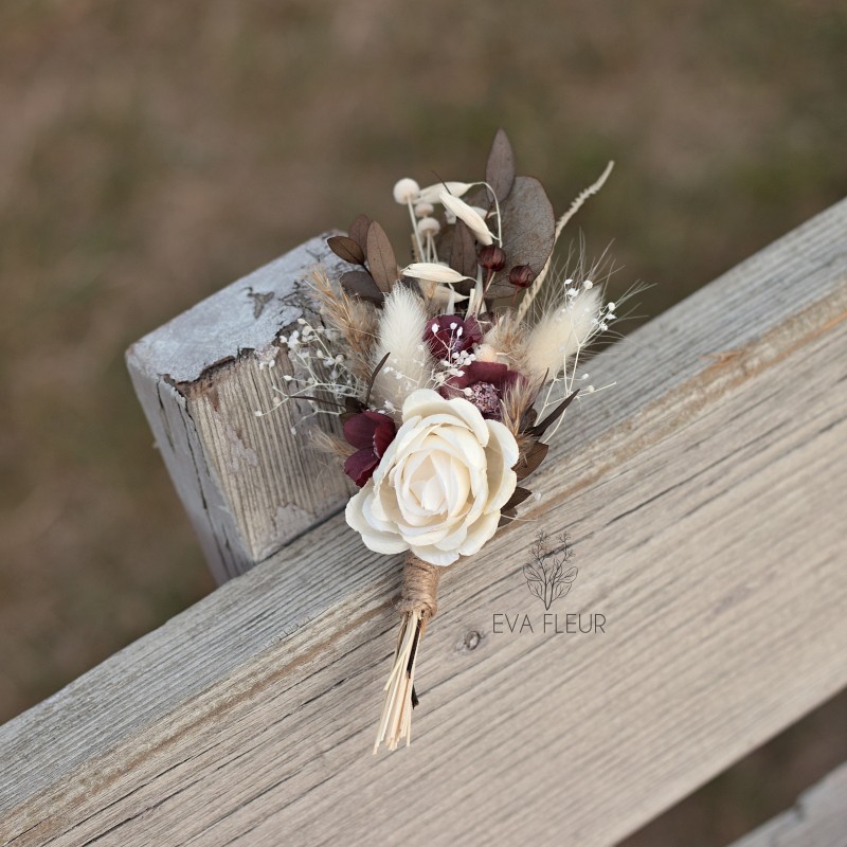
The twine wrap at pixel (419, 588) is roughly 0.3 in across.
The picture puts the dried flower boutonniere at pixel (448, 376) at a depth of 13.4 in.
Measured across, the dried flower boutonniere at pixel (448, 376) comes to 3.0 in.
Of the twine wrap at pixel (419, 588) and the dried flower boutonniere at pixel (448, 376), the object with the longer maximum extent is the dried flower boutonniere.
